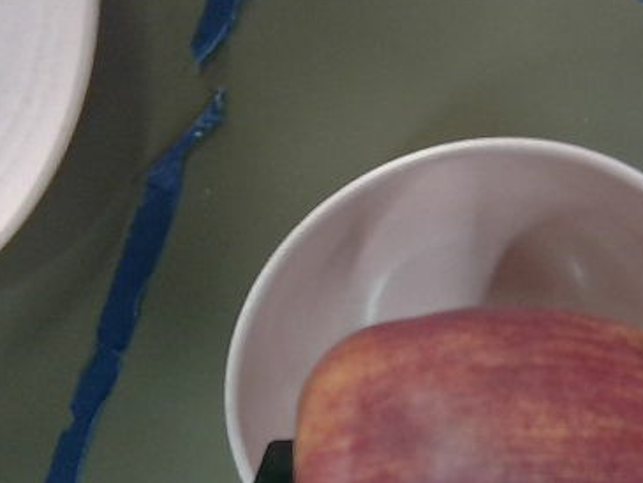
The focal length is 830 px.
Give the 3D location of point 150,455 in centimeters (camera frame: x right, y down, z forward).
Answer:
(-5.1, 6.5, 25.4)

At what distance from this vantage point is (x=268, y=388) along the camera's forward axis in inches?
7.92

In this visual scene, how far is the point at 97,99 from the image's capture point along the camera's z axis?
0.22 metres

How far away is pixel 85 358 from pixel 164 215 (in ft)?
0.16

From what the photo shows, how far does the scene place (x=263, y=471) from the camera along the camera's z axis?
0.14 meters

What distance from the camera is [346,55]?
0.713ft

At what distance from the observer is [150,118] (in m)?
0.23

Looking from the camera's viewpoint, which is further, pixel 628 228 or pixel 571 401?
pixel 628 228

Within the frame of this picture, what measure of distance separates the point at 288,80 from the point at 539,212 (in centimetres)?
7.7

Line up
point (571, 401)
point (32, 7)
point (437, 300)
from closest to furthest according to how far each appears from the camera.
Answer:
1. point (571, 401)
2. point (32, 7)
3. point (437, 300)

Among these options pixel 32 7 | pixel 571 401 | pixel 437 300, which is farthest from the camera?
pixel 437 300

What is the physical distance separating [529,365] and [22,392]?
17.2 cm

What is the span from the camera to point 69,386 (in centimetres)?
24.8

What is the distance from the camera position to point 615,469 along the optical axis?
11.5 cm

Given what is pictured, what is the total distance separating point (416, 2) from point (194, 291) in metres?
0.10

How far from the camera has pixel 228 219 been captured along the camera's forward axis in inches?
9.11

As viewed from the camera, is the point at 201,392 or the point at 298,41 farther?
the point at 201,392

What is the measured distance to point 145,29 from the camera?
0.22 metres

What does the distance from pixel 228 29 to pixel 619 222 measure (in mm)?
115

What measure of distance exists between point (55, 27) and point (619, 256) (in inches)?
6.15

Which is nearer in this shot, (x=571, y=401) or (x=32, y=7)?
(x=571, y=401)

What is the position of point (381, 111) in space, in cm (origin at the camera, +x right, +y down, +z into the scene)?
(1.6, -3.4, 22.1)

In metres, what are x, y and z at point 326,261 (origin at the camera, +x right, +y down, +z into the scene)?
(0.002, 0.006, 0.230)
